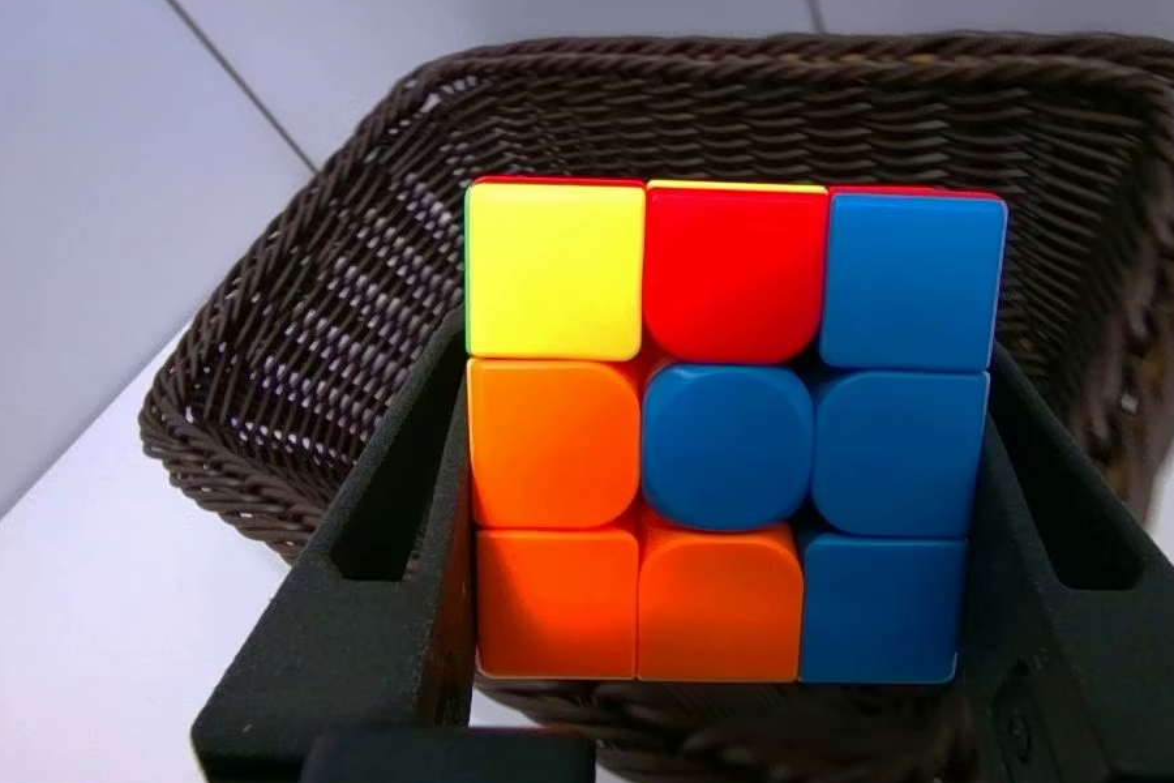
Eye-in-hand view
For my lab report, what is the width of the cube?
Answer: 0.8 in
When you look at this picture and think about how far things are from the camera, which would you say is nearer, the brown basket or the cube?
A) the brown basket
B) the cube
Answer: B
